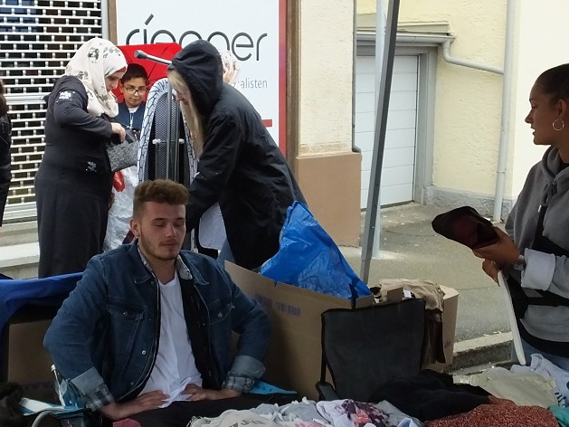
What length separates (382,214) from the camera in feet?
33.6

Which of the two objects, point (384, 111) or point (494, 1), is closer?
point (384, 111)

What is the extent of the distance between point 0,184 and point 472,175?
7728 millimetres

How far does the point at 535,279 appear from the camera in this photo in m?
2.63

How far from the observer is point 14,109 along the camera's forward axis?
6522 millimetres

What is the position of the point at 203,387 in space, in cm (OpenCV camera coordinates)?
(-34, 73, 314)

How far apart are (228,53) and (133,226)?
392 centimetres

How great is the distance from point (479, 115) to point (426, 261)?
3.45 metres

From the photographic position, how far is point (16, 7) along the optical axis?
6381mm

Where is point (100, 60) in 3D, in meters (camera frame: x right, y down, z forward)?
(-1.20, -1.00, 4.84)

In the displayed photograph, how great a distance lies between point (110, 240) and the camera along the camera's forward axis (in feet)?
18.6

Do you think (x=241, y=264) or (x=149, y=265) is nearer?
(x=149, y=265)

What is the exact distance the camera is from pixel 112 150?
4571 mm

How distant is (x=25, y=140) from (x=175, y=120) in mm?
2992

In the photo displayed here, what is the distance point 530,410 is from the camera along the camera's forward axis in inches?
96.7

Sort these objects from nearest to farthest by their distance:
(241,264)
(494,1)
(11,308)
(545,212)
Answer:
(545,212), (11,308), (241,264), (494,1)

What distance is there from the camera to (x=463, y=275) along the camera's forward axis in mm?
7300

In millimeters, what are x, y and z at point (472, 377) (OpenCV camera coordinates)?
(698, 612, 2870)

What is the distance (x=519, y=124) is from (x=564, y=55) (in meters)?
1.26

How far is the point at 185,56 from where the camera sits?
3.81 metres

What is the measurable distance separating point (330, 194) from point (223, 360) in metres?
5.18

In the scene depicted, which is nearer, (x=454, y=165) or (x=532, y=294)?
(x=532, y=294)

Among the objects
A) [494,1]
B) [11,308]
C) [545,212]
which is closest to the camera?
[545,212]
